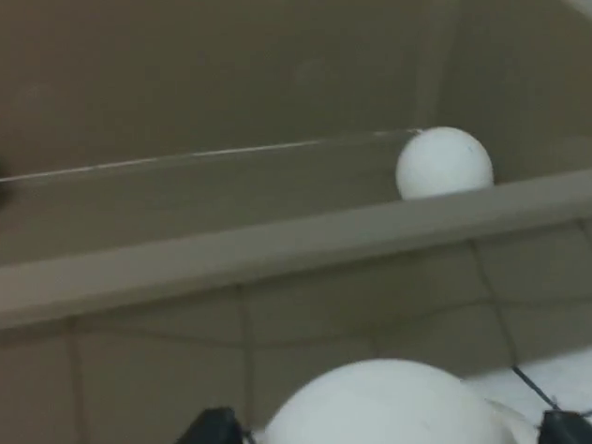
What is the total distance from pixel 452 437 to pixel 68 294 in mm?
82

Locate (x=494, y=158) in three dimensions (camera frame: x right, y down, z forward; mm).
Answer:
(86, -28, 362)

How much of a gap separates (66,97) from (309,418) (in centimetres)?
25.9

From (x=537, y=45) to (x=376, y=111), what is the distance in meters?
0.083

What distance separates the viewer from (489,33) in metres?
0.364

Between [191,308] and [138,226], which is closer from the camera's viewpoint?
[191,308]

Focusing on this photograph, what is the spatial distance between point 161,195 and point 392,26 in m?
0.125

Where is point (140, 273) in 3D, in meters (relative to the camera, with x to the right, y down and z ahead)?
(-0.030, 0.010, 0.167)

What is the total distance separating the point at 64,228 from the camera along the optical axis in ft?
1.073

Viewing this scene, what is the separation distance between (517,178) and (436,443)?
0.836 ft

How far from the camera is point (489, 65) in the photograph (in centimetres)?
36.4

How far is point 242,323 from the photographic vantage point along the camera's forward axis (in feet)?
0.643

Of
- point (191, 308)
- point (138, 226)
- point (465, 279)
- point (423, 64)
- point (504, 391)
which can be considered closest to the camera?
point (191, 308)

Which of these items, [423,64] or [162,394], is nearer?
[162,394]

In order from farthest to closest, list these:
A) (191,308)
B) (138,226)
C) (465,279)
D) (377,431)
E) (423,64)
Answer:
(423,64)
(138,226)
(465,279)
(191,308)
(377,431)

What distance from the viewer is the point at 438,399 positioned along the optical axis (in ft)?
0.383

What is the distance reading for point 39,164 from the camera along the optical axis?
1.159 feet

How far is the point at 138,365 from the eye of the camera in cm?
19.3

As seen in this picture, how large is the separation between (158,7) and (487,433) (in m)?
0.265

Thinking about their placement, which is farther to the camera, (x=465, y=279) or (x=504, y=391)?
(x=504, y=391)

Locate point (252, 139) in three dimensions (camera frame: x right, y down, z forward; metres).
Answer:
(-0.019, -0.036, 0.378)

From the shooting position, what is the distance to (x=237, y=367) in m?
0.208

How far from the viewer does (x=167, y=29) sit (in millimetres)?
346
